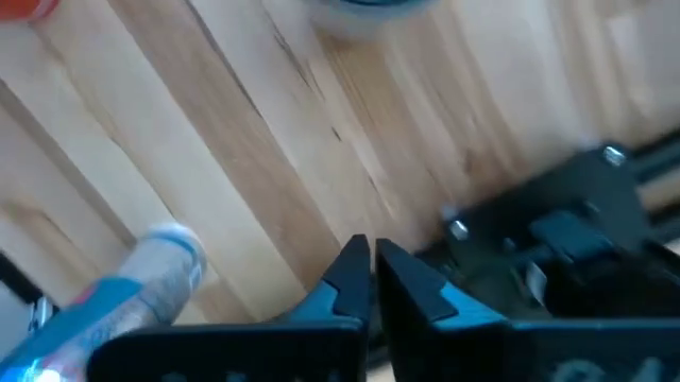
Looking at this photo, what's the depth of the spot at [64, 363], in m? About 0.140 metres.
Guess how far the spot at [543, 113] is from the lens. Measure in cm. About 23.0 centimetres.
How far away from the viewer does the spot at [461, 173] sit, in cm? About 24.5 centimetres.
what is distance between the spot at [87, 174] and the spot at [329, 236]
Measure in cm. About 17.9 centimetres.
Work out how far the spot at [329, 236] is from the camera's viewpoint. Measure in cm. About 26.1 centimetres.
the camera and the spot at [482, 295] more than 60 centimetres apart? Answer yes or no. No.
